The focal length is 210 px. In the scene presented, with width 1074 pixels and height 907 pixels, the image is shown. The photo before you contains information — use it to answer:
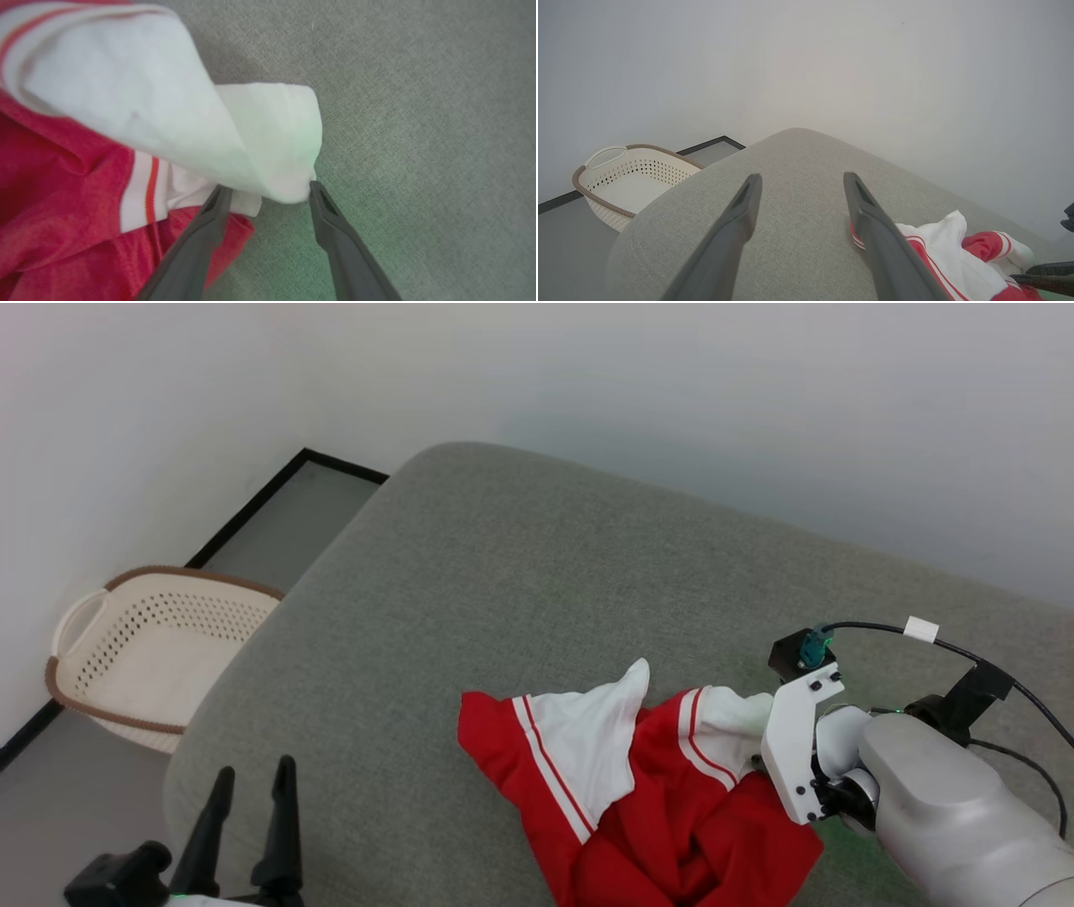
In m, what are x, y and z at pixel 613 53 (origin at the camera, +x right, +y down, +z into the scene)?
(-0.542, -0.302, 0.549)

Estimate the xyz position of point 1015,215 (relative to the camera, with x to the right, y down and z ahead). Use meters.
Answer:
(0.704, 0.186, 0.652)

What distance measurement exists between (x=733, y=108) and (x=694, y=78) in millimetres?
236

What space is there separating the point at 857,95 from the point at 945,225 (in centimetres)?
55.9

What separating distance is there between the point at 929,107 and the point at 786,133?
0.469 metres

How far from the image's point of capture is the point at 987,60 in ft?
1.793

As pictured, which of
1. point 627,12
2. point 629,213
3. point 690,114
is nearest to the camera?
point 629,213

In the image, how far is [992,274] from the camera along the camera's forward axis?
21.5 centimetres

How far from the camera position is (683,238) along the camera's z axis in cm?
24.9

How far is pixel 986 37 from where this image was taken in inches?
20.84

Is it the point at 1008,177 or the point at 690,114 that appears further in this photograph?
the point at 690,114

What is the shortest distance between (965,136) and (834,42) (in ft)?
1.745

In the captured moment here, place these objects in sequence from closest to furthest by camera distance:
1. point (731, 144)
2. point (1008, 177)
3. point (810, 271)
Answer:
1. point (810, 271)
2. point (1008, 177)
3. point (731, 144)

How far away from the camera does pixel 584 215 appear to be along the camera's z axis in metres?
0.557

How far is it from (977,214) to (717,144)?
43.30 inches

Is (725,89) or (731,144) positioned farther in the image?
(731,144)

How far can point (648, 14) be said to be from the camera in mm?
585

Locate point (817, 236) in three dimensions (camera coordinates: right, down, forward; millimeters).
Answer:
(17, 105, 284)

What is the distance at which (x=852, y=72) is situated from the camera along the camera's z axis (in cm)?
71.5

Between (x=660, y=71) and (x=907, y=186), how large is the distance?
828mm

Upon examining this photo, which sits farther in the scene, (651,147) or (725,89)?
(725,89)

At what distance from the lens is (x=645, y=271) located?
223mm

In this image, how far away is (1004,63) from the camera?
0.533 m
